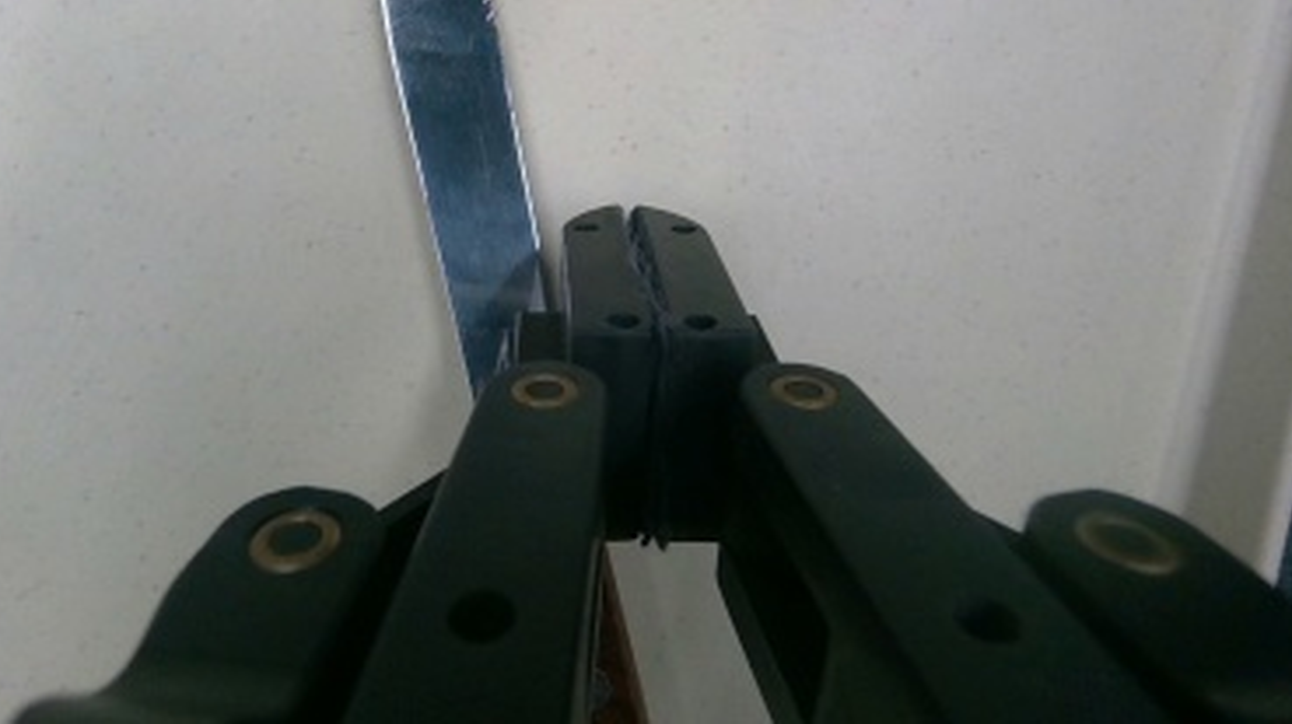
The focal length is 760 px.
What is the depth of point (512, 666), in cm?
4.6
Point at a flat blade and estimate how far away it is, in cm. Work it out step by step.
Location: (446, 96)
Edges: (410, 140), (513, 119)
Apparent span = sqrt((513 - 410)^2 + (140 - 119)^2) = 105 px
Real span: about 1.5 cm
Depth = focal length * real span / apparent span = 760 * 1.5 / 105 = 10.9 cm
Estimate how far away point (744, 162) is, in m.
0.114
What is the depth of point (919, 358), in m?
0.115
